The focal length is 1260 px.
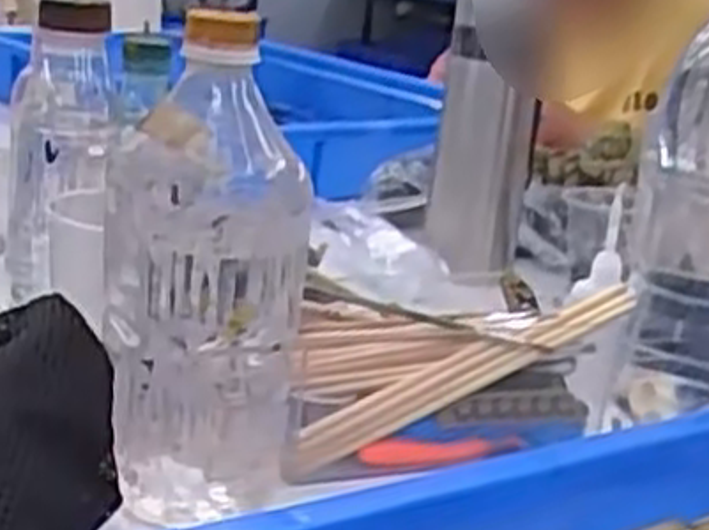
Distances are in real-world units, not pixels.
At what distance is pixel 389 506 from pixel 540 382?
243 mm

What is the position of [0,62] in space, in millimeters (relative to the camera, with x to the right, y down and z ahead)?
(-376, -217, 1318)

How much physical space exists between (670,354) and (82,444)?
336mm

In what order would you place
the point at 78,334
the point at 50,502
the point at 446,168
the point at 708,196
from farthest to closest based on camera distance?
1. the point at 446,168
2. the point at 708,196
3. the point at 78,334
4. the point at 50,502

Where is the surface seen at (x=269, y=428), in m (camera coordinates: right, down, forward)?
(-0.038, 0.074, 0.568)

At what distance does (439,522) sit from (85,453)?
12.4 centimetres

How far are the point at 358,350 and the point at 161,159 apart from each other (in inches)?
6.50

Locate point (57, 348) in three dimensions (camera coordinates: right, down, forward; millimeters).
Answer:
(-110, 31, 459)

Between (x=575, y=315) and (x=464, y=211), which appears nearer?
(x=575, y=315)

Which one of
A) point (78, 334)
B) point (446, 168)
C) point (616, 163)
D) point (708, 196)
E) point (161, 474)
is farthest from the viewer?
point (616, 163)

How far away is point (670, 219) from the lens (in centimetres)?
65.8

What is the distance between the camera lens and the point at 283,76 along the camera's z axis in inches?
58.70

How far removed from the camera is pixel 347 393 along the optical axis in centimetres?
59.8

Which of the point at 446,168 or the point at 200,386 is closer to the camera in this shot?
the point at 200,386

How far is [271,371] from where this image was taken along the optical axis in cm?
52.1

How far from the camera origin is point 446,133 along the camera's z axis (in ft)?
3.265

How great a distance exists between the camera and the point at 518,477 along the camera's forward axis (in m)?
0.449

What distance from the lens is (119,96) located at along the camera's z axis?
781 mm

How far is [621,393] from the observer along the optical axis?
66.2 centimetres

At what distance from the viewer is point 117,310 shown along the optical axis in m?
0.553

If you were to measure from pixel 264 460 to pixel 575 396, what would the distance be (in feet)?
0.575

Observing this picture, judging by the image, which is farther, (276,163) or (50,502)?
(276,163)

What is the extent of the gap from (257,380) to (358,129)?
660mm
